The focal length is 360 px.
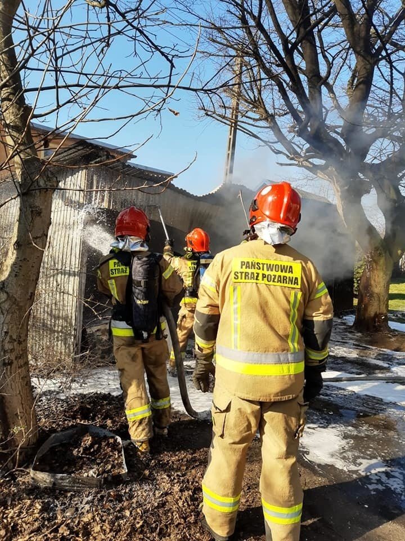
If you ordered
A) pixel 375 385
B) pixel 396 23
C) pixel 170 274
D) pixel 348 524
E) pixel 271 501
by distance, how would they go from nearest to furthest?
pixel 271 501 → pixel 348 524 → pixel 170 274 → pixel 375 385 → pixel 396 23

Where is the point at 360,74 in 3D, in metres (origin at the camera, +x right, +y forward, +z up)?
(3.38, 7.78, 4.18)

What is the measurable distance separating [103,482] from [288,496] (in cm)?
124

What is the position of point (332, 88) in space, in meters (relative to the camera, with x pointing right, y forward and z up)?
(3.13, 8.78, 4.38)

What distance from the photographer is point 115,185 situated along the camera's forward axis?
5.79 meters

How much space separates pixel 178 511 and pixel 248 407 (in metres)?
0.92

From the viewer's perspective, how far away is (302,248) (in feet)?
39.2

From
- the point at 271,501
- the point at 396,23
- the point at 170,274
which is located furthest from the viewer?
the point at 396,23

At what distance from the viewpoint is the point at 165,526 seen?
222 centimetres

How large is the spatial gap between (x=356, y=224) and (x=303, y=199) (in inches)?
117

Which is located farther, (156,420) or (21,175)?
(156,420)

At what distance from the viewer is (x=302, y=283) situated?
2152mm

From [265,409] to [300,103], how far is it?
7031 millimetres

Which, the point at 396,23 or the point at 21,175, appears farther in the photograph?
the point at 396,23

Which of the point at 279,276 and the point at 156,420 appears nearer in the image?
the point at 279,276

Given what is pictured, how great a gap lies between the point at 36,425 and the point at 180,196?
199 inches

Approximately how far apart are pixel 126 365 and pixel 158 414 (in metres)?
0.61

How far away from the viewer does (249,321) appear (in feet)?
6.98

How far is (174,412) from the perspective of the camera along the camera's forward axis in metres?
3.91

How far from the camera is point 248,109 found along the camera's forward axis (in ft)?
29.9

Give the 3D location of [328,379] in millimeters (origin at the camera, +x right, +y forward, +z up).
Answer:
(1772, 5098, -1527)

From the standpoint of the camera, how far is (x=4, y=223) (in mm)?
6172

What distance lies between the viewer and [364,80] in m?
7.75
